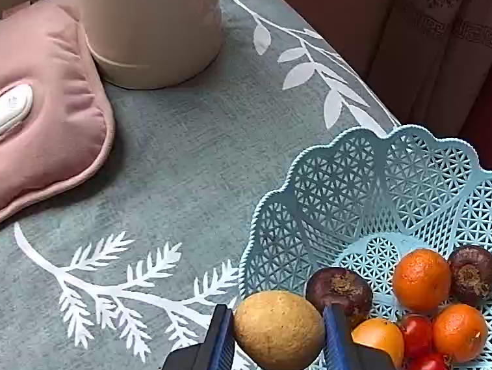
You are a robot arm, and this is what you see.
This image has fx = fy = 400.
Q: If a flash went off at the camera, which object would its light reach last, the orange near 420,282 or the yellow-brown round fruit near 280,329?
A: The orange
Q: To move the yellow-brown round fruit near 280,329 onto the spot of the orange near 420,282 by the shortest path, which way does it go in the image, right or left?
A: Right
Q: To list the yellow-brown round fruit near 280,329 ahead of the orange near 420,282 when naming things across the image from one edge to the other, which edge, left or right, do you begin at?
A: Left
